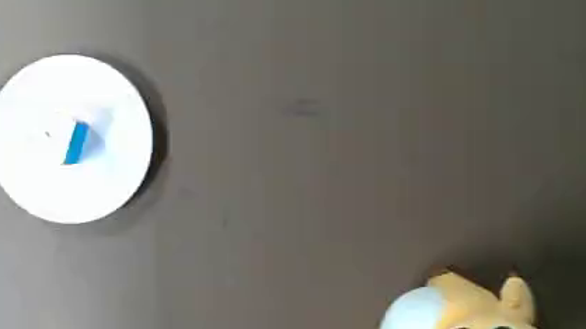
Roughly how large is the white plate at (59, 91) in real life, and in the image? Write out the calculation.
True span ≈ 18.5 cm
Edges: (10, 80), (128, 197)
Apparent span = sqrt((128 - 10)^2 + (197 - 80)^2) = 166 px
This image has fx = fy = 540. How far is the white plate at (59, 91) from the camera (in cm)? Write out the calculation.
Depth = focal length * true span / apparent span = 540 * 18.5 / 166 = 60.2 cm
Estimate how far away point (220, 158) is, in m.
0.613
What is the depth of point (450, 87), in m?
0.596
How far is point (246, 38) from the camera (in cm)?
59.9
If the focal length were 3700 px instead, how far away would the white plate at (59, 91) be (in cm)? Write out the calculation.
Depth = focal length * true span / apparent span = 3700 * 18.5 / 166 = 412.3 cm
